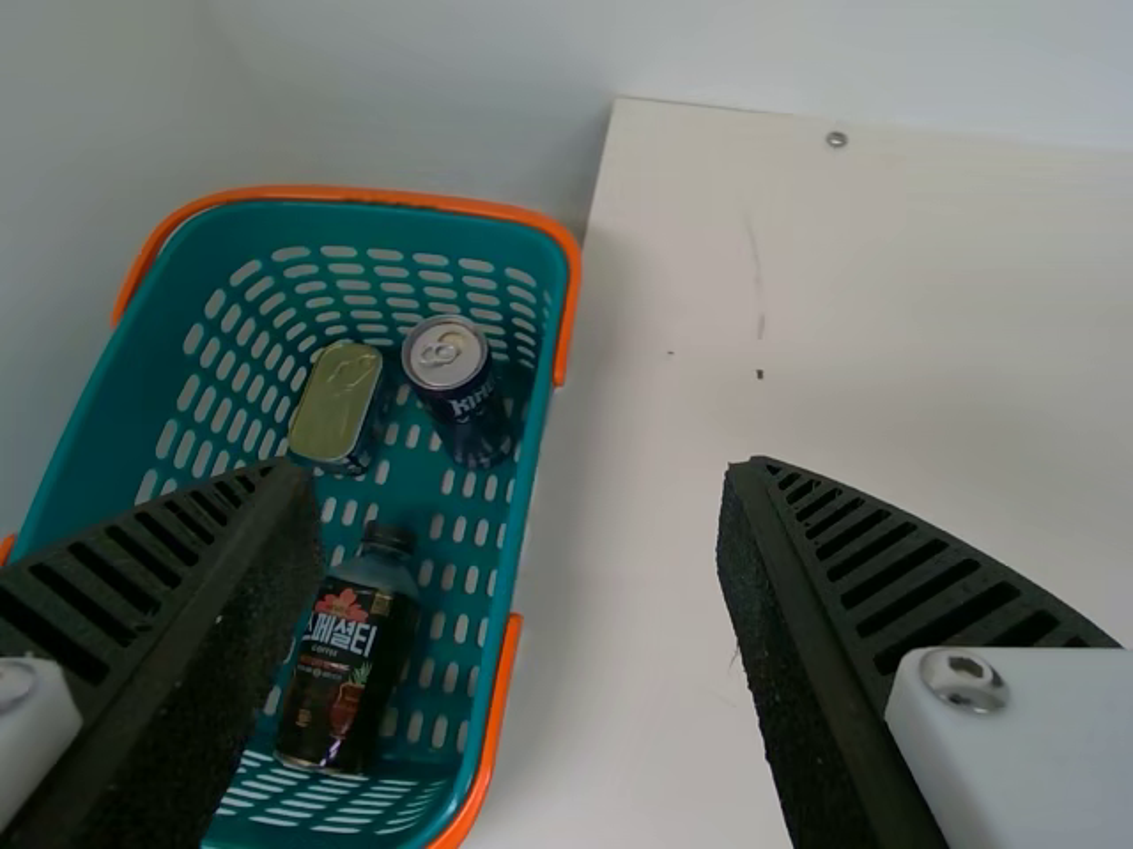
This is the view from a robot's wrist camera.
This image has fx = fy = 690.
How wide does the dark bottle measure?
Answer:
About 71 mm.
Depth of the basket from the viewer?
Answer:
It's 327 mm away.
